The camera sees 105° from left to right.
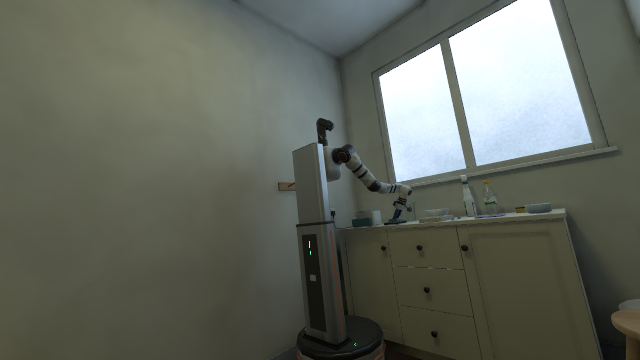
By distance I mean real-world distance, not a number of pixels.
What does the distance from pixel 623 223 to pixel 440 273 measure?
0.893 m

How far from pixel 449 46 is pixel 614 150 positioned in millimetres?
1162

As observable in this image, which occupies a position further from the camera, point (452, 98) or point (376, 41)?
point (376, 41)

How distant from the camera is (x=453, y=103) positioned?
1.812 meters

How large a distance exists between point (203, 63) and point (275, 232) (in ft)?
3.790

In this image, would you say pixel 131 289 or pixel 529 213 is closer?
pixel 131 289

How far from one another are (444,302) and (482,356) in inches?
10.78

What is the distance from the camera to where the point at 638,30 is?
3.871 feet

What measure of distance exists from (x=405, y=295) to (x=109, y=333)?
148.5 cm

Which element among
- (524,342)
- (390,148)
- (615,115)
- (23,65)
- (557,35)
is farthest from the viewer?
(390,148)

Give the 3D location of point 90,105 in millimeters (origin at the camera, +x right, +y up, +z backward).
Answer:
(-1024, 332, -1104)

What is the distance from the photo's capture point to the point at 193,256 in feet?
4.191

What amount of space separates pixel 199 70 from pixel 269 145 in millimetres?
616

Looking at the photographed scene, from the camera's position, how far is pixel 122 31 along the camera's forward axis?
1248 millimetres

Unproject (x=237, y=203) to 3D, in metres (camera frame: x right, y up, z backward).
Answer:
(-0.501, -0.143, -1.503)

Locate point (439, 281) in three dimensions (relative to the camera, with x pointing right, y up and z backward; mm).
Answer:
(674, -573, -1396)

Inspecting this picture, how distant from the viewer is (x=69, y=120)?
3.430 ft

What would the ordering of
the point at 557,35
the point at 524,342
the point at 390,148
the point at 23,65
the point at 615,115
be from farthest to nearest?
the point at 390,148 → the point at 557,35 → the point at 615,115 → the point at 524,342 → the point at 23,65

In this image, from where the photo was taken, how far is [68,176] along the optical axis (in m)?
1.011

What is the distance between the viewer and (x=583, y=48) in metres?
1.338

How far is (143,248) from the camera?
44.81 inches

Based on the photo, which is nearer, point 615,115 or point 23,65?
point 23,65

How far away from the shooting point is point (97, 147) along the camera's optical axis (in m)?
1.093
